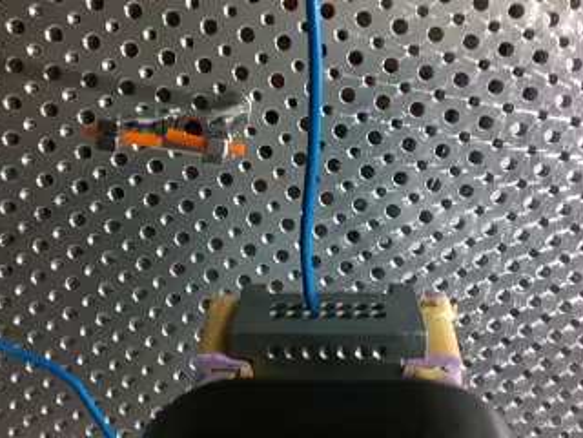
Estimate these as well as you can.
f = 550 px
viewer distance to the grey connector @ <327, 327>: 10.1 cm
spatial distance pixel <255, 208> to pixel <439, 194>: 10.8 cm
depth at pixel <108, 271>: 33.4 cm
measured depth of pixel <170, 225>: 32.6 cm
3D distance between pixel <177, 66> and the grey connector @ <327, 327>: 23.7 cm
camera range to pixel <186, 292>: 33.7 cm
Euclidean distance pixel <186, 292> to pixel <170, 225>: 4.3 cm
